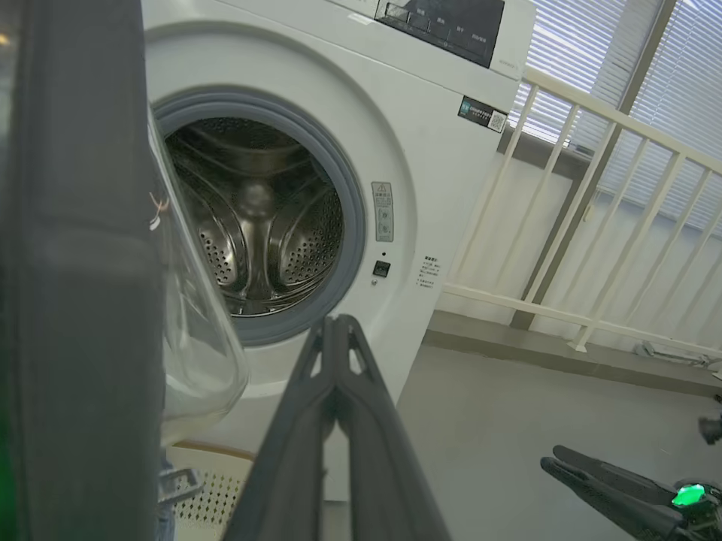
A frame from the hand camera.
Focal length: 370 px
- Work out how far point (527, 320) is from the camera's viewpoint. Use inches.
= 66.3
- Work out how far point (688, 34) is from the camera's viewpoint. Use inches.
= 51.4
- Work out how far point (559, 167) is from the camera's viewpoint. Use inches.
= 55.1
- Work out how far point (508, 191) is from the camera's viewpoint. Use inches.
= 56.0
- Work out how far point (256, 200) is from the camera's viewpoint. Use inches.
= 29.7
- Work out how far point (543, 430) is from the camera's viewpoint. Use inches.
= 44.1
